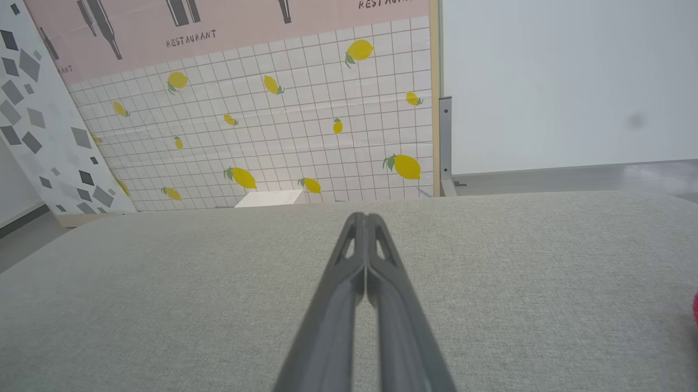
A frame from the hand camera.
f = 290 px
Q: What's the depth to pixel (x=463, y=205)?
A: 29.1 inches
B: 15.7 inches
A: B
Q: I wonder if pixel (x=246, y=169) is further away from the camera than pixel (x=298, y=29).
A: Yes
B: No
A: A
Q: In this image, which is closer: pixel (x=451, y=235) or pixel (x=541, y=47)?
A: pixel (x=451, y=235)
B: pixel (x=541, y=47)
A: A
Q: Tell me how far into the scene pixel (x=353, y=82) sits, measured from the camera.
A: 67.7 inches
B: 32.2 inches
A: B
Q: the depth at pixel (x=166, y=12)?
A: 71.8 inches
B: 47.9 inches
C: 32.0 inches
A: C
